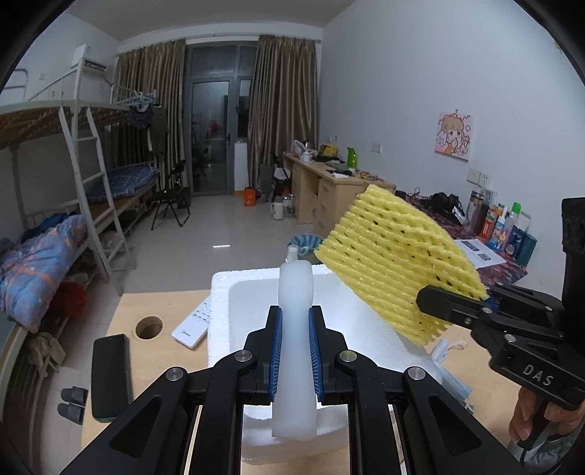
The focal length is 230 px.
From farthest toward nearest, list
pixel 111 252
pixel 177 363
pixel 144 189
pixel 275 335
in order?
pixel 144 189 → pixel 111 252 → pixel 177 363 → pixel 275 335

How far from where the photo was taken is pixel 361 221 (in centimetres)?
13.1

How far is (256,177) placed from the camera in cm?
326.3

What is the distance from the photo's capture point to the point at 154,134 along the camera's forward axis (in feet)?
7.584

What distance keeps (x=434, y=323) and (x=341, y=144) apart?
2850mm

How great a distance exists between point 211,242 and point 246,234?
0.404 metres

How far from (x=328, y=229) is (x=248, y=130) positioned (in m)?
2.277

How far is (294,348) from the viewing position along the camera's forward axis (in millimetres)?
109

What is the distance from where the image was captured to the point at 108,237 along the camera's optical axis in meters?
1.569

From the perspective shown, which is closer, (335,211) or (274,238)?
(335,211)

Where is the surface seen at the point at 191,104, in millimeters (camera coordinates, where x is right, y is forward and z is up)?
(-1596, 2653, 2323)

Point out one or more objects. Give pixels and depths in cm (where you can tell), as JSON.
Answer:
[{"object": "wooden counter", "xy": [124, 314], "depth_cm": 35.1}, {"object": "white foam box", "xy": [223, 325], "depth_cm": 17.6}, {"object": "white remote", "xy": [191, 325], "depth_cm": 33.9}, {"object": "dark phone", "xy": [110, 376]}, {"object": "white foam strip", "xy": [296, 350], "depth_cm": 10.8}]

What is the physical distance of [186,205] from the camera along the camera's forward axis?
2759 millimetres

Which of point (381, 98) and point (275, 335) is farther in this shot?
point (381, 98)

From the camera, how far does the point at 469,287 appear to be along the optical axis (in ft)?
0.353

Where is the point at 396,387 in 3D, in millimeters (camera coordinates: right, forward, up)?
(37, 64, -48)

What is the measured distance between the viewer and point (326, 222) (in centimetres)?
183.5

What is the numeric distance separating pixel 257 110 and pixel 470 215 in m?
3.146
